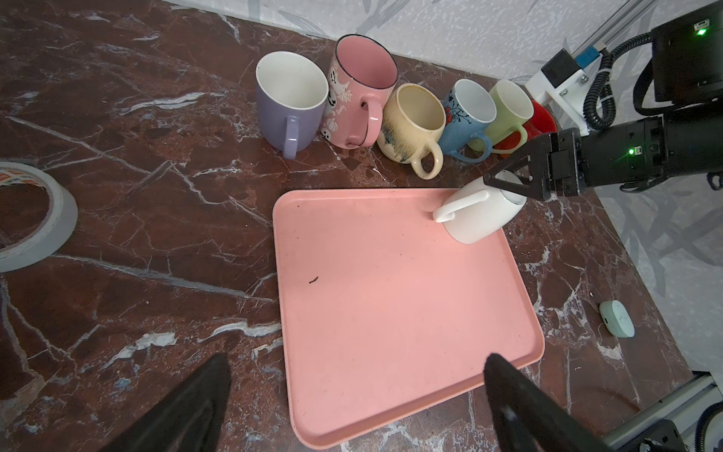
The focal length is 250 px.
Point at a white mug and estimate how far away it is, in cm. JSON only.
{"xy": [480, 208], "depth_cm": 35.9}
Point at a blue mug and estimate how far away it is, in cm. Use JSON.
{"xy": [468, 104], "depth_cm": 41.8}
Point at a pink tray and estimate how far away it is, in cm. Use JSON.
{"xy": [400, 303], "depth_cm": 34.1}
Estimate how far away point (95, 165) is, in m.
0.280
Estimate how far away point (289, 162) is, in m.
0.366
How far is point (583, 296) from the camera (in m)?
0.476
